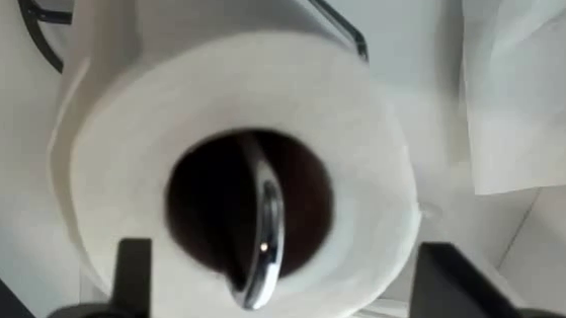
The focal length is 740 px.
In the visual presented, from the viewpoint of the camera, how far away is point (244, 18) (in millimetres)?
176

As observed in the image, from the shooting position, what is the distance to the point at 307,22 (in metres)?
0.179

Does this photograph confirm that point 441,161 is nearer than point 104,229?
No

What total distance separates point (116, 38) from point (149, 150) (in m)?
0.033

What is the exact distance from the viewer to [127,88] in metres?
0.166

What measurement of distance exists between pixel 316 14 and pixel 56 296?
0.284 m

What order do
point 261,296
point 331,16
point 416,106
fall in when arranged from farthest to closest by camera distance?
1. point 416,106
2. point 331,16
3. point 261,296

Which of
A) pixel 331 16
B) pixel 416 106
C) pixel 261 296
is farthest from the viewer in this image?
pixel 416 106

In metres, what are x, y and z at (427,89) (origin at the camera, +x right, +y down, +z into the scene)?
(0.099, -0.048, 0.553)

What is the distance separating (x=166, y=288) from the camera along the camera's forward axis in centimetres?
18.6

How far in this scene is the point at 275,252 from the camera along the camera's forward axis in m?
0.159

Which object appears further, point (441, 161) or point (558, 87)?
point (441, 161)

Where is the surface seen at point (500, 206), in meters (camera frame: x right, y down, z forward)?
(0.163, 0.037, 0.606)

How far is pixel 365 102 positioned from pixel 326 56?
0.015m

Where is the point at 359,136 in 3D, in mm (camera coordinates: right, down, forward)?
(18, -5, 183)

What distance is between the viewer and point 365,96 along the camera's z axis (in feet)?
0.588

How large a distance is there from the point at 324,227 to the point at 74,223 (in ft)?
0.207

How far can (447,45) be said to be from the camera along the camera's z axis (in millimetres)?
541

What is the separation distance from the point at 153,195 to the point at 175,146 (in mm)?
14

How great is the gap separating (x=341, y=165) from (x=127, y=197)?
0.172 ft

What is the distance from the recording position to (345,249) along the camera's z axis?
0.195m

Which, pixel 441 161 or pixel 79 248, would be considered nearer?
pixel 79 248

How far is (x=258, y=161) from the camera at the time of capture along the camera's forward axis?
171mm
